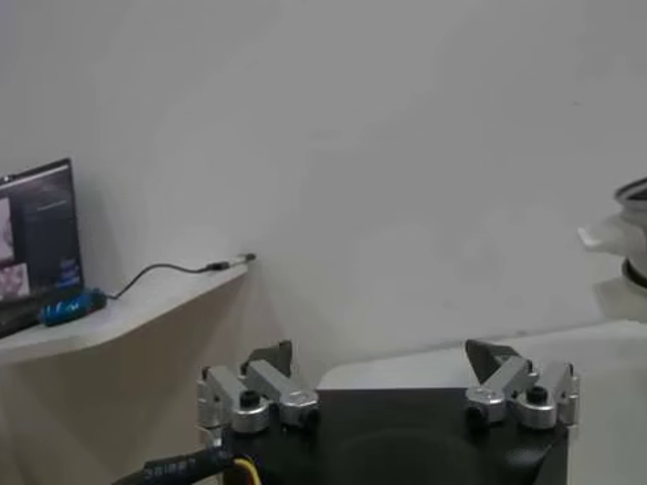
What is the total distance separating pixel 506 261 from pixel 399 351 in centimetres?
22.6

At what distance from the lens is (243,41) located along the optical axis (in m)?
0.709

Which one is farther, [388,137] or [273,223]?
[273,223]

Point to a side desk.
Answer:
[116,310]

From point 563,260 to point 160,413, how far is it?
30.78 inches

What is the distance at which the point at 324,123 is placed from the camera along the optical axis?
2.259 ft

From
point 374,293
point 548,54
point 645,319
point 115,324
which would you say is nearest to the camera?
point 645,319

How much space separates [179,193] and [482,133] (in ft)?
1.698

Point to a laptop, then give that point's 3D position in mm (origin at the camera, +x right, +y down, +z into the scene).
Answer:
(3, 249), at (-601, 14, 858)

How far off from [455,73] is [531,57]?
0.106 meters

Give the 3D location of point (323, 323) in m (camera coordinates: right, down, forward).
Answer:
(0.001, 0.138, 0.742)

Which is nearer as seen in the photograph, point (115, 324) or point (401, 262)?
point (115, 324)

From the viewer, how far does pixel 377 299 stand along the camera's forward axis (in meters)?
0.708

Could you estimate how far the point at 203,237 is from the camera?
782 mm

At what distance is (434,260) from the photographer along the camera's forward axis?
26.42 inches

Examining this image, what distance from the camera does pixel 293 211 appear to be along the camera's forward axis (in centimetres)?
72.6

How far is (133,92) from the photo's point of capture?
2.562ft

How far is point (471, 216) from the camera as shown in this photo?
2.113ft

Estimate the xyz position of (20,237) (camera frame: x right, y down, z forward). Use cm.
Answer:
(-56.1, -0.8, 84.5)
